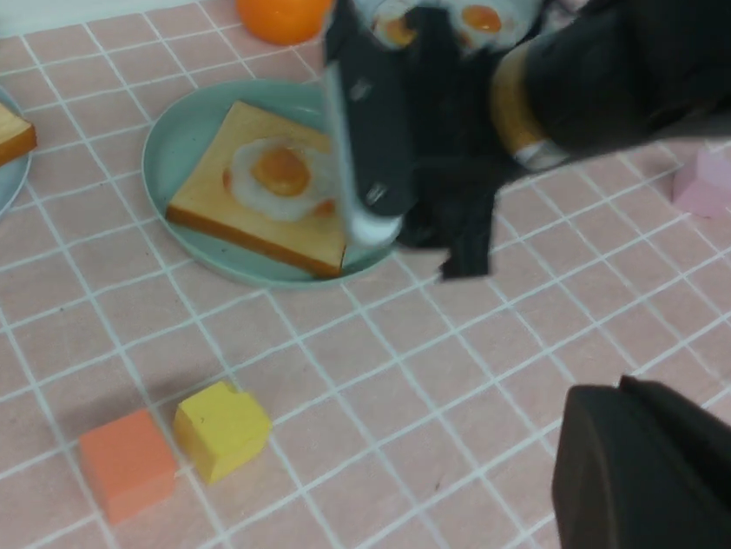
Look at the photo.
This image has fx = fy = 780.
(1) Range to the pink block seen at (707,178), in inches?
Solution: The pink block seen at (707,178) lies at roughly 23.9 inches from the camera.
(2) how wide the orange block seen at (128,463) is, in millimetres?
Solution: The orange block seen at (128,463) is roughly 40 millimetres across.
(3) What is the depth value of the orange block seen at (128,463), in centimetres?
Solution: The estimated depth of the orange block seen at (128,463) from the camera is 36.5 centimetres.
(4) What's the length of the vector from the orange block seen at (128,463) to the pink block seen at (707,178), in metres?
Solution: Measured in 3D, the distance from the orange block seen at (128,463) to the pink block seen at (707,178) is 0.484 metres.
